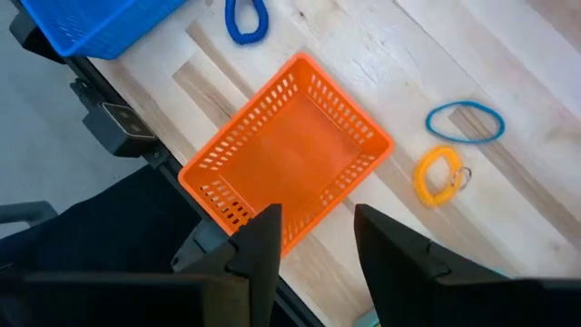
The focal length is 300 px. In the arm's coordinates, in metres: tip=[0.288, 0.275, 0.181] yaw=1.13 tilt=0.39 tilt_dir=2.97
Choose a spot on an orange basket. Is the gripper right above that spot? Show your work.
Orange basket: at (300, 146)
Where the gripper would land: (322, 185)
Error right in the image ~ -0.023 m
Error up in the image ~ 0.039 m
Image right, in the arm's axes = (cos(yaw), sin(yaw)) = (cos(1.13), sin(1.13)) = (0.427, 0.904)
Image up, in the arm's axes = (-sin(yaw), cos(yaw)) = (-0.904, 0.427)
Move = error right * image right + error up * image up = -0.023 * (0.427, 0.904) + 0.039 * (-0.904, 0.427) = (-0.045, -0.004) m
Target = tip + move = (0.288, 0.275) + (-0.045, -0.004) = (0.243, 0.271) m
Distance to move = sqrt((-0.045)**2 + (-0.004)**2) = 0.045 m
Lined up (within 0.02 m)? 0.045 >= 0.02, so no
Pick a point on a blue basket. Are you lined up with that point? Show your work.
Blue basket: at (115, 17)
Where the gripper would land: (322, 185)
Error right in the image ~ -0.182 m
Error up in the image ~ 0.150 m
Image right, in the arm's axes = (cos(yaw), sin(yaw)) = (cos(1.13), sin(1.13)) = (0.427, 0.904)
Image up, in the arm's axes = (-sin(yaw), cos(yaw)) = (-0.904, 0.427)
Move = error right * image right + error up * image up = -0.182 * (0.427, 0.904) + 0.150 * (-0.904, 0.427) = (-0.213, -0.100) m
Target = tip + move = (0.288, 0.275) + (-0.213, -0.100) = (0.075, 0.175) m
Distance to move = sqrt((-0.213)**2 + (-0.100)**2) = 0.235 m
Lined up (within 0.02 m)? 0.235 >= 0.02, so no
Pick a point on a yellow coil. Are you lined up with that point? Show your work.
Yellow coil: at (432, 200)
Where the gripper would land: (322, 185)
Error right in the image ~ 0.107 m
Error up in the image ~ -0.014 m
Image right, in the arm's axes = (cos(yaw), sin(yaw)) = (cos(1.13), sin(1.13)) = (0.427, 0.904)
Image up, in the arm's axes = (-sin(yaw), cos(yaw)) = (-0.904, 0.427)
Move = error right * image right + error up * image up = 0.107 * (0.427, 0.904) + (-0.014) * (-0.904, 0.427) = (0.058, 0.091) m
Target = tip + move = (0.288, 0.275) + (0.058, 0.091) = (0.346, 0.366) m
Distance to move = sqrt(0.058**2 + 0.091**2) = 0.108 m
Lined up (within 0.02 m)? 0.108 >= 0.02, so no
